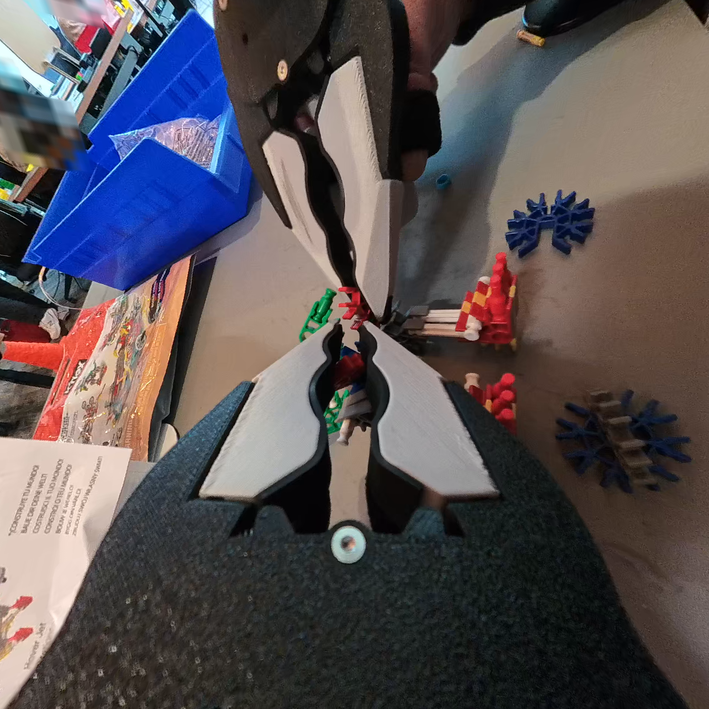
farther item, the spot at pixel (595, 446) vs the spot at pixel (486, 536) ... spot at pixel (595, 446)
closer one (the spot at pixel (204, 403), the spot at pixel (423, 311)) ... spot at pixel (423, 311)
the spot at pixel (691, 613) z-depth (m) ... 0.10
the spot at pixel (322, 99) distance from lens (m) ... 0.12
